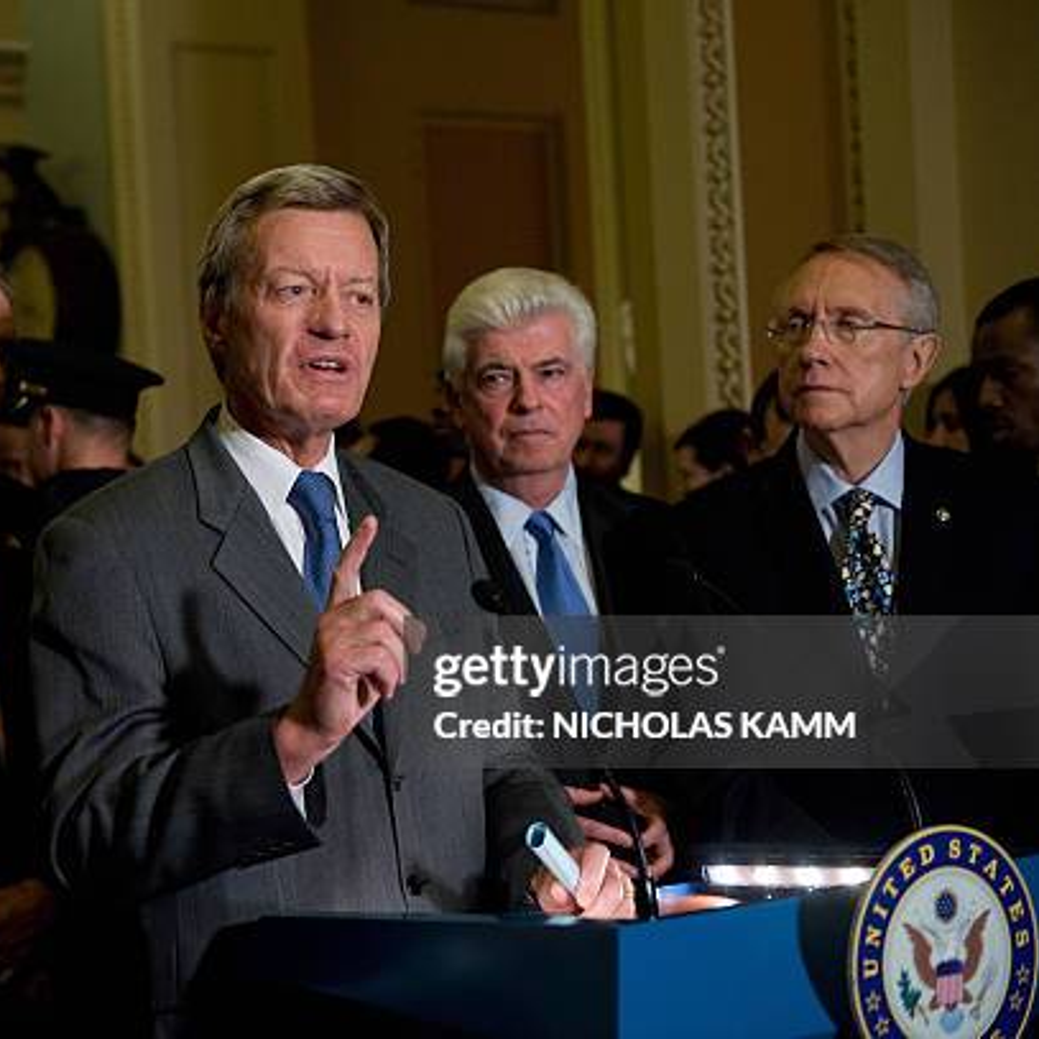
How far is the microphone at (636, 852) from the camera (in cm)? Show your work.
Edges: (615, 776), (651, 919)
Physical size parallel to the image plane ~ 12.5 cm
Apparent size = sqrt((651 - 615)**2 + (919 - 776)**2) = 147 px
Focal length ~ 2200 px
Depth = focal length * physical size / apparent size = 2200 * 12.5 / 147 = 187.1 cm
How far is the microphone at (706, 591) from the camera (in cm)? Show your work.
Edges: (669, 556), (741, 615)
Physical size parallel to the image plane ~ 10.0 cm
Apparent size = sqrt((741 - 669)**2 + (615 - 556)**2) = 93 px
Depth = focal length * physical size / apparent size = 2200 * 10.0 / 93 = 236.6 cm
